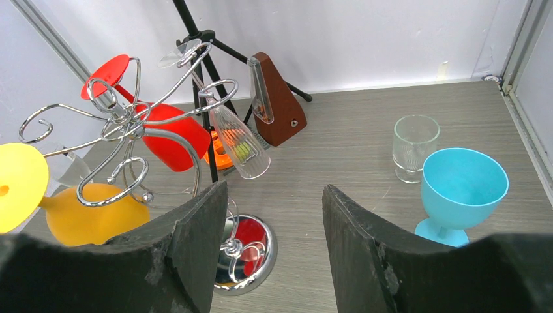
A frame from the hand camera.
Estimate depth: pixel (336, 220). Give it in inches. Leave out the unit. 4.3
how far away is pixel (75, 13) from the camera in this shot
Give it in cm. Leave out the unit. 77.8
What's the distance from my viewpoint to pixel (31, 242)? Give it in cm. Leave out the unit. 3.6
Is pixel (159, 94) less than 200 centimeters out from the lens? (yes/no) Yes
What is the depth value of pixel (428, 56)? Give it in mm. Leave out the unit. 666
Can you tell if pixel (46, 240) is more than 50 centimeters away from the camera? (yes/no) Yes
